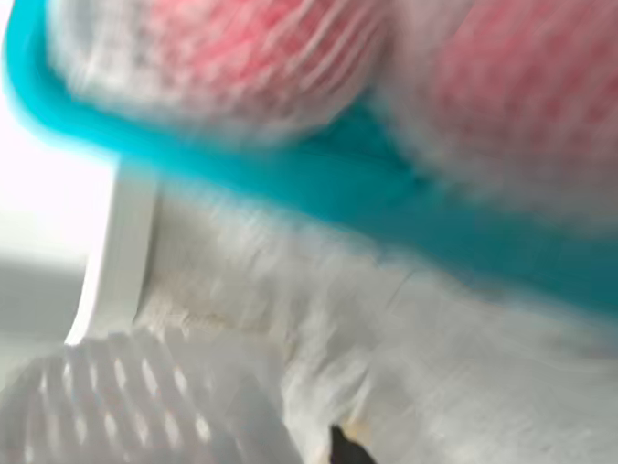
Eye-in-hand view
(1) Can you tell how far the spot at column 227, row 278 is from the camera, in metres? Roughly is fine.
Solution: 0.28 m
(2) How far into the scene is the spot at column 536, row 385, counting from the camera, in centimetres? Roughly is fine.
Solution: 25 cm
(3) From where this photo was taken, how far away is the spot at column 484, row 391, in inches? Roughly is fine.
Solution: 10 in
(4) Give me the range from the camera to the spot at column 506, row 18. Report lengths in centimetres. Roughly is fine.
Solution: 16 cm
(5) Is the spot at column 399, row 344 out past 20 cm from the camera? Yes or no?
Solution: yes
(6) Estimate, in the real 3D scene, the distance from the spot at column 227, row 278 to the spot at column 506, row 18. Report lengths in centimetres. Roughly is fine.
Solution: 16 cm
